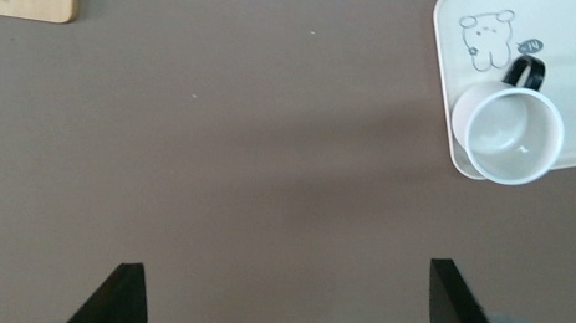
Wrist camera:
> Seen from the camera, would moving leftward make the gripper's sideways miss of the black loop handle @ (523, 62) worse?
yes
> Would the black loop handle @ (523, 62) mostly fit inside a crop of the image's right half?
yes
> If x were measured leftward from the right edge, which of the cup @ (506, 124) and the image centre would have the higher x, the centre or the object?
the centre
